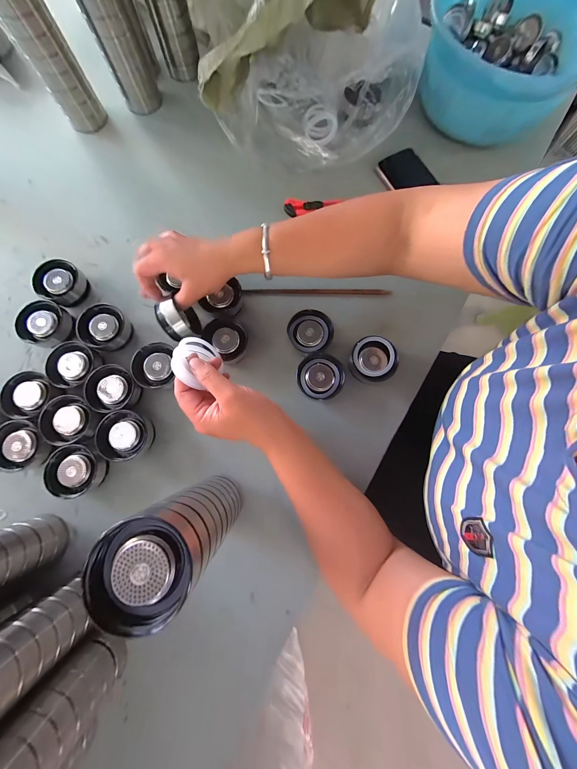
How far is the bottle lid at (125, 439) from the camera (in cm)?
35.2
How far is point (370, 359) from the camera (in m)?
0.370
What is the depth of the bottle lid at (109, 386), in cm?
36.9
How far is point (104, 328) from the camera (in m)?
0.372
